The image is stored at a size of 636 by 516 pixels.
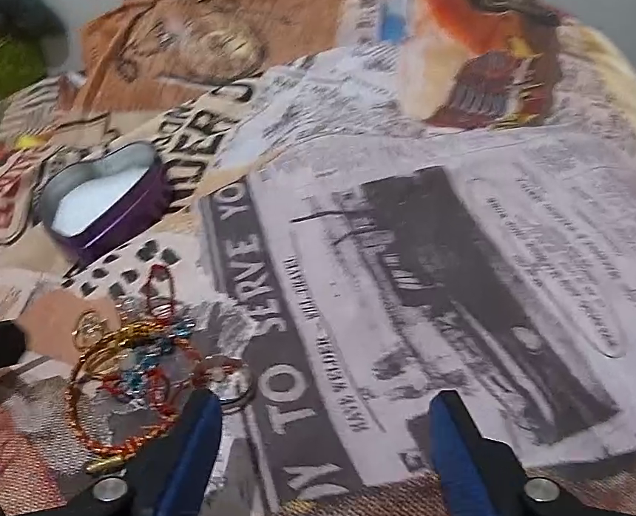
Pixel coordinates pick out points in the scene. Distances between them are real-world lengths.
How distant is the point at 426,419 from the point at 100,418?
0.114 m

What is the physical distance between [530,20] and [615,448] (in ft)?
1.860

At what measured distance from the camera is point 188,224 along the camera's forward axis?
22.5 centimetres

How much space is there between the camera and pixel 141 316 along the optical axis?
0.189 m

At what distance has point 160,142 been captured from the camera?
365mm

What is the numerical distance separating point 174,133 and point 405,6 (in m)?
0.480

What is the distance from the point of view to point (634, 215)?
0.223 metres

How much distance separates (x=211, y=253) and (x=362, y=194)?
0.086 metres

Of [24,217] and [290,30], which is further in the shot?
[290,30]

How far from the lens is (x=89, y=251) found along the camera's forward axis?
26.0cm

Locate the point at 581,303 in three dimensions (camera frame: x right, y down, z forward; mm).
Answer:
(121, 19, 185)

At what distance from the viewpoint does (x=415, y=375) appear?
0.520 ft

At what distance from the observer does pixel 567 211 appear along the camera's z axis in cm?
23.1

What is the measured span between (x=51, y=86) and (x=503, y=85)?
3.319 feet

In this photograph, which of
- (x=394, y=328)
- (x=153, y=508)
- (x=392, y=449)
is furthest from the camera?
(x=394, y=328)

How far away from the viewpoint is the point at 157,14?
563 mm

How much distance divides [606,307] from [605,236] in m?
0.052

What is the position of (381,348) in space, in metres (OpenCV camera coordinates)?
(0.025, 0.035, 0.172)

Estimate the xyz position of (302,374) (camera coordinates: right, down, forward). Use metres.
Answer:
(-0.006, 0.041, 0.159)

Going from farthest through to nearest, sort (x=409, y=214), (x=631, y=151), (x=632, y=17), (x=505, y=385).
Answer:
(x=632, y=17) > (x=631, y=151) > (x=409, y=214) > (x=505, y=385)

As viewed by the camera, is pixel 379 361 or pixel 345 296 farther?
pixel 345 296

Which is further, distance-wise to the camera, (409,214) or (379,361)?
(409,214)

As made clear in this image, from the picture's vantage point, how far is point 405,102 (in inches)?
15.38
